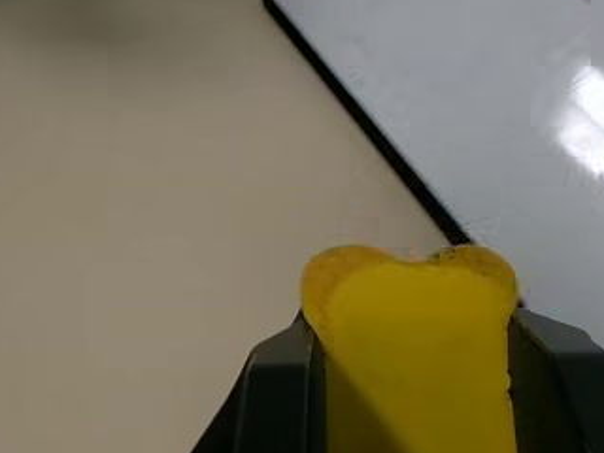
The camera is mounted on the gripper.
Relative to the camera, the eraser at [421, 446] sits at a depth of 9cm.
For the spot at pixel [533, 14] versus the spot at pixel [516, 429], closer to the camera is the spot at pixel [516, 429].
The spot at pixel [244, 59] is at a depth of 25cm.
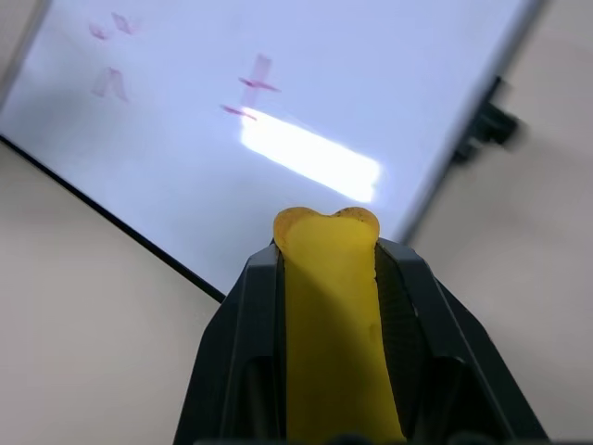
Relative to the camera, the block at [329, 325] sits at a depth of 9cm.
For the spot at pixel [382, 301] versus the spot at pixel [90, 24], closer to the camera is the spot at pixel [382, 301].
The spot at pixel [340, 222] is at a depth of 10cm.
